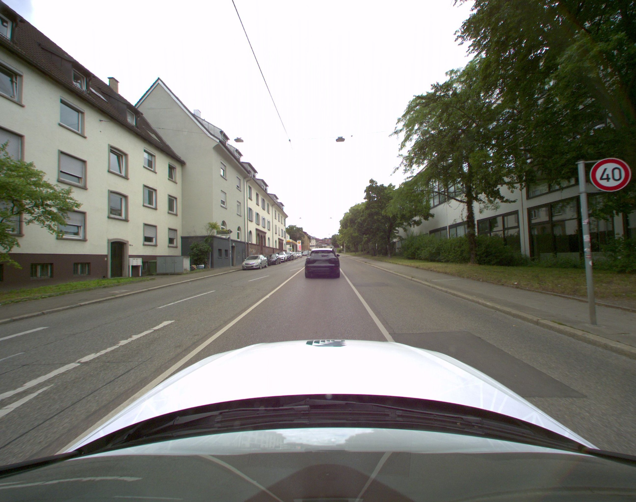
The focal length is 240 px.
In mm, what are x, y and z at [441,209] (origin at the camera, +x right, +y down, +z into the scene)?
(12764, -4201, 25583)

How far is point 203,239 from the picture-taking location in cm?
2136

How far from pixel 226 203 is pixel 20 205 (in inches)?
655

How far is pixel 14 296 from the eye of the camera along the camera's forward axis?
8563 mm

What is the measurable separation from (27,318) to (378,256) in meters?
34.1

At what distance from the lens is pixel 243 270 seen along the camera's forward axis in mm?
21161

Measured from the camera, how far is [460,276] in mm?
11123

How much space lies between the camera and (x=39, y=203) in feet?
29.9

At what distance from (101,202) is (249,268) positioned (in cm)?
1109

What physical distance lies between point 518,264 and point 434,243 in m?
7.35

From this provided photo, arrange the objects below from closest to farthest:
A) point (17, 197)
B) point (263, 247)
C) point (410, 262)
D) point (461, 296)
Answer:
1. point (461, 296)
2. point (17, 197)
3. point (410, 262)
4. point (263, 247)

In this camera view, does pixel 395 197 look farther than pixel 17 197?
Yes

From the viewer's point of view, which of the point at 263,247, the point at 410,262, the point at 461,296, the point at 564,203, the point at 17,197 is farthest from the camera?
the point at 263,247

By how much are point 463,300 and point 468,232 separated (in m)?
9.66

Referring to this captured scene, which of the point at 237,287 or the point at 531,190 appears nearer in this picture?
the point at 237,287

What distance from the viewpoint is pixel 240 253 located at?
28.9m

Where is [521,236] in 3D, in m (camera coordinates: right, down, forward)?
(12.63, -0.81, 15.09)

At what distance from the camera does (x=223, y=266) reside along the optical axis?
2410 centimetres

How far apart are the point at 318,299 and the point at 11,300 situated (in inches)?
409

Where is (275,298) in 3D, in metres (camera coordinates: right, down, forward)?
(-1.50, 1.57, 7.68)

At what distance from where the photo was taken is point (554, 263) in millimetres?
11935

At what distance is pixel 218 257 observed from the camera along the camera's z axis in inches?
908

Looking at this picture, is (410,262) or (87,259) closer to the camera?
(87,259)
